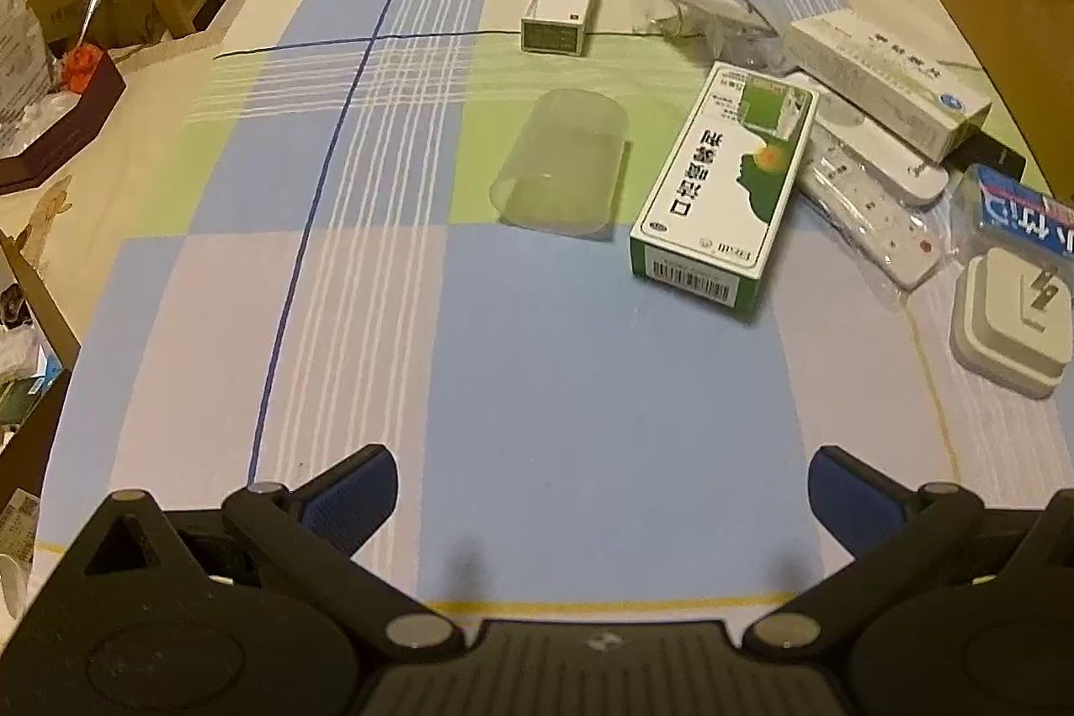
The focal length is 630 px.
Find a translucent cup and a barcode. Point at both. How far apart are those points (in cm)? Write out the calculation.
Translucent cup: at (560, 173), depth ≈ 27.6 cm
Barcode: at (667, 268), depth ≈ 25.1 cm
Offset across the image ≈ 6.3 cm
Depth offset = 27.6 - 25.1 = 2.5 cm
Distance = √(offset across the image² + depth offset²) = √(6.3² + 2.5²) = 6.8 cm
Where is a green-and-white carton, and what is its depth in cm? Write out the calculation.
Location: (704, 230)
Edges: (665, 163), (787, 203)
Size in the image = √((787 - 665)² + (203 - 163)²) = 128 px
Actual size ≈ 5.3 cm
Depth = focal length × actual size / size in the image = 630 × 5.3 / 128 = 26.1 cm
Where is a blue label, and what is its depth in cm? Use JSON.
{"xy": [1037, 218], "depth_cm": 26.6}
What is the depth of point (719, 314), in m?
0.26
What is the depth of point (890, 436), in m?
0.23
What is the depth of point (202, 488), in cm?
19.8
